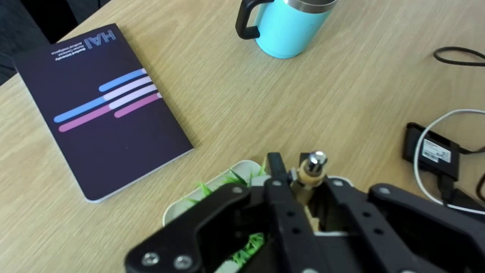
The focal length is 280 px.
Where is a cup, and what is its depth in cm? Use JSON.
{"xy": [290, 19], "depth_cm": 35.0}
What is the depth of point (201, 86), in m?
0.390
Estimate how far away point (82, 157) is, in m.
0.320
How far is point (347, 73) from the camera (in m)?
0.446
